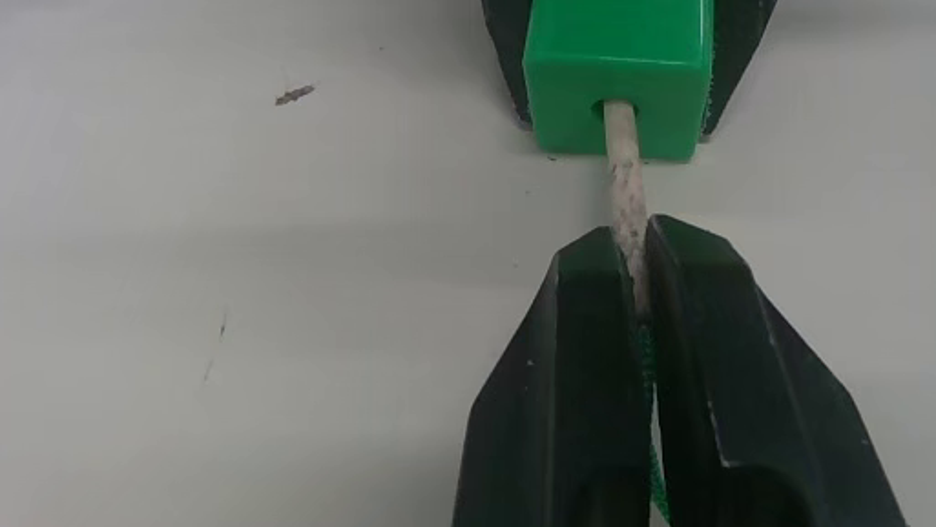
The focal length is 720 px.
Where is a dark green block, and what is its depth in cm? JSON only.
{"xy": [619, 39], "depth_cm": 10.7}
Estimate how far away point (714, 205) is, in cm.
12.1
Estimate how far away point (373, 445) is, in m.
0.103
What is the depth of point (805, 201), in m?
0.121
